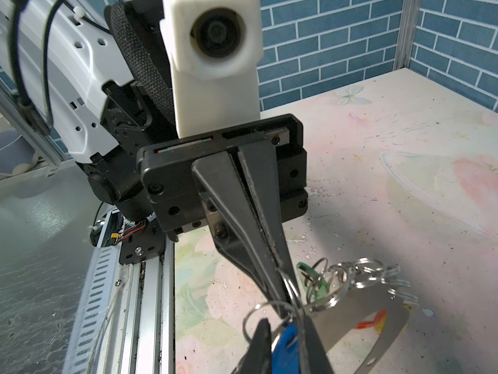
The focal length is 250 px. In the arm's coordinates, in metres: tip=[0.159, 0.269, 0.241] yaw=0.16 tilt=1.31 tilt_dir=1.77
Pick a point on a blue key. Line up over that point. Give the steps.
Blue key: pixel (285, 342)
Going straight down, the gripper lands: below the image
Gap right in the image ≈ 0.005 m
Gap up in the image ≈ -0.009 m, after correcting for the viewing angle (in raw pixels, the point is above the landing spot)
Image right, in the arm's axes = (cos(yaw), sin(yaw)) = (cos(0.16), sin(0.16)) = (0.987, 0.159)
Image up, in the arm's axes = (-sin(yaw), cos(yaw)) = (-0.159, 0.987)
Move = gap right * image right + gap up * image up = 0.005 * (0.987, 0.159) + (-0.009) * (-0.159, 0.987) = (0.006, -0.008) m
New position = tip + move = (0.159, 0.269) + (0.006, -0.008) = (0.165, 0.261) m
Length of the move = sqrt(0.006^2 + (-0.008)^2) = 0.010 m
Lined up to begin with (within 0.02 m)? 0.010 < 0.02, so yes
